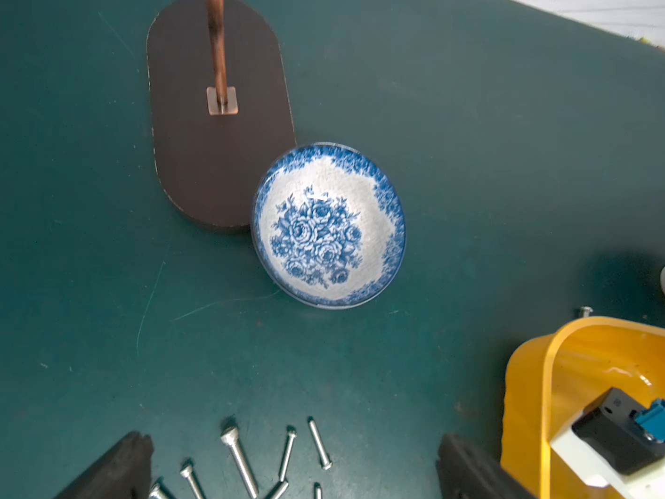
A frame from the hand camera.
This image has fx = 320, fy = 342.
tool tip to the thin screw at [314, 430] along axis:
10.5 centimeters.
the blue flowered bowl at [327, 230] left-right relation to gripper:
Right.
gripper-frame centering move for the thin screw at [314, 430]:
1.4 centimeters to the right, 12.3 centimeters down.
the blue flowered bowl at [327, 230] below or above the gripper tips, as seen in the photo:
Above.
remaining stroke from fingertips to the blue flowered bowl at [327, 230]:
19.8 centimeters.
